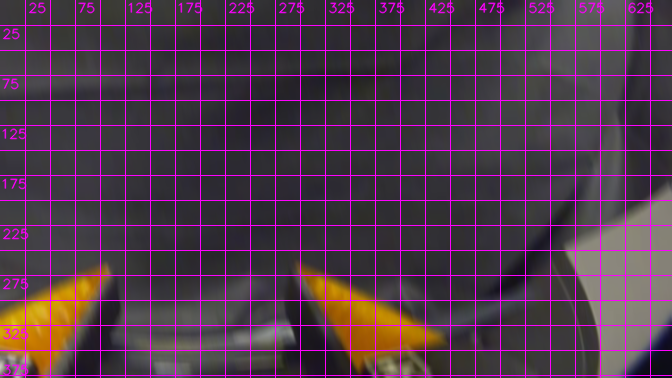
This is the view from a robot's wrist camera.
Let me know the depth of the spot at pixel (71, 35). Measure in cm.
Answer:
23.7
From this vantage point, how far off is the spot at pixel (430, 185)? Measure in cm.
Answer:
71.0
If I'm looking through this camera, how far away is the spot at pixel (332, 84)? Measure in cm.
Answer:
42.2
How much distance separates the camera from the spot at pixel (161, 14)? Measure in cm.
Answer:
26.5
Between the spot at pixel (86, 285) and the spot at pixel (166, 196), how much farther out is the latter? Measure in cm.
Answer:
35.3
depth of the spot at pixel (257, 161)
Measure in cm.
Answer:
47.9
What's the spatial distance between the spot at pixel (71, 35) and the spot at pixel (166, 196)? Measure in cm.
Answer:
29.7
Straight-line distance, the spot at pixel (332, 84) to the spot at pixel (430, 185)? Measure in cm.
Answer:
37.6
